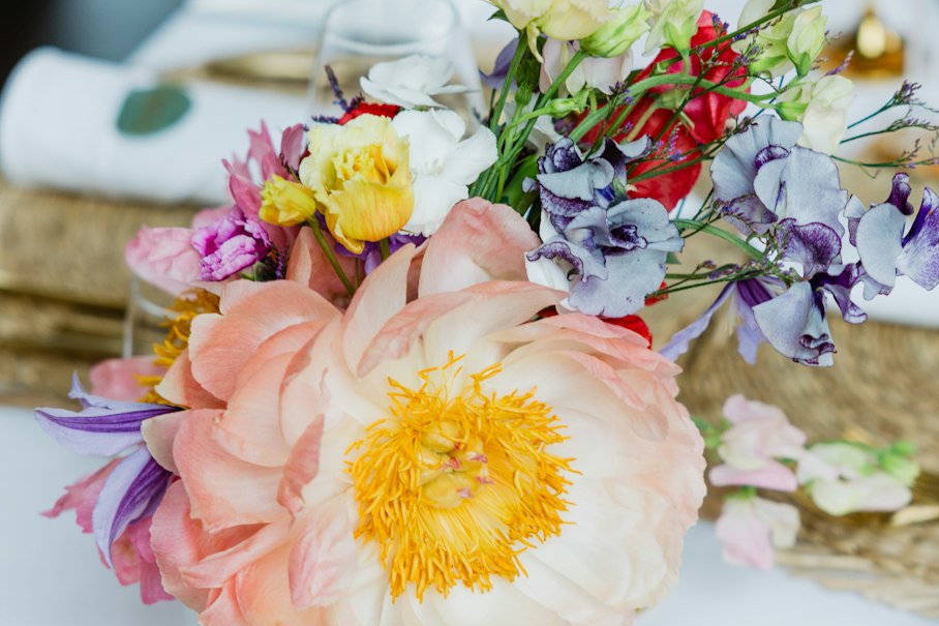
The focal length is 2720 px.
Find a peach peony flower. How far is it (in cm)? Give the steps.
Location: (421, 478)
Endpoints: (155, 515), (699, 441)
Size in pixels = sqrt((699 - 155)^2 + (515 - 441)^2) = 549 px
Real size: about 16.6 cm
Depth = focal length * real size / size in pixels = 2720 * 16.6 / 549 = 82.2 cm
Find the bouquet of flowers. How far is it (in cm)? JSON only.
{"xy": [498, 309], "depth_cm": 81.4}
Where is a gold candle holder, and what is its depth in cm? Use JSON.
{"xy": [873, 28], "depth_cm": 134.7}
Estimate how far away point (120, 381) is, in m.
0.96
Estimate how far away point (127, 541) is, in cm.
88.7
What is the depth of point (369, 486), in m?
0.81
